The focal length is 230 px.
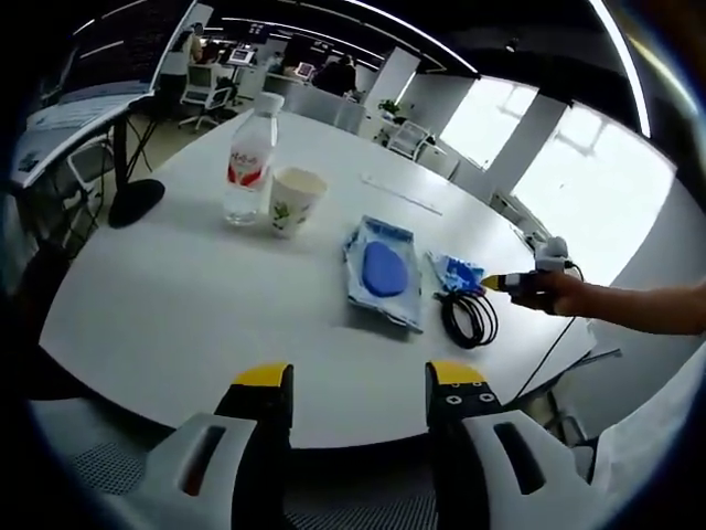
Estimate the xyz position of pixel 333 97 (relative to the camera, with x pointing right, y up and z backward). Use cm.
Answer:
(-13.7, 86.6, -99.2)

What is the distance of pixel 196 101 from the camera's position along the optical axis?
1.737 meters

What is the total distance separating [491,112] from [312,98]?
3683 millimetres

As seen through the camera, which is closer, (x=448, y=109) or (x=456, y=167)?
(x=456, y=167)

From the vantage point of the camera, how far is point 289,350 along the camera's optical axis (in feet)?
0.673

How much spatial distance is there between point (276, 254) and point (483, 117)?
4.470 m

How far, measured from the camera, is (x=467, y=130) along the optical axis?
3458mm

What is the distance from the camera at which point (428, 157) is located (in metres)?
3.359

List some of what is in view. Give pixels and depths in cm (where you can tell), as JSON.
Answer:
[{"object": "round white table", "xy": [199, 297], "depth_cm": 19.3}, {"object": "paper cup", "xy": [296, 201], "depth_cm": 26.6}, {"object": "coiled black cable", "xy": [469, 317]}, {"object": "clear water bottle", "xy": [249, 161]}, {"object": "flat blue packet", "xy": [381, 272], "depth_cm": 33.6}, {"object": "small blue pouch", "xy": [453, 274], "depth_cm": 44.1}]

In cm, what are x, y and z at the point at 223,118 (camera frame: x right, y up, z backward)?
(-189.6, 200.8, -236.3)

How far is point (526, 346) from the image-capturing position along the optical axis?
40.5cm

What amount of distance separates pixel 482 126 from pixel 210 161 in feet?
14.023

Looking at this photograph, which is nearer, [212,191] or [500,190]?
[212,191]

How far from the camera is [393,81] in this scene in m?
4.440

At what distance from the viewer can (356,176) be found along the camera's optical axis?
1.996ft

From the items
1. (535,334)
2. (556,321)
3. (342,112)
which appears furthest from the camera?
(342,112)

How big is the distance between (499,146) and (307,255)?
3793 millimetres

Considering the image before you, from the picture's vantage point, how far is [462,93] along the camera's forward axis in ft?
11.847
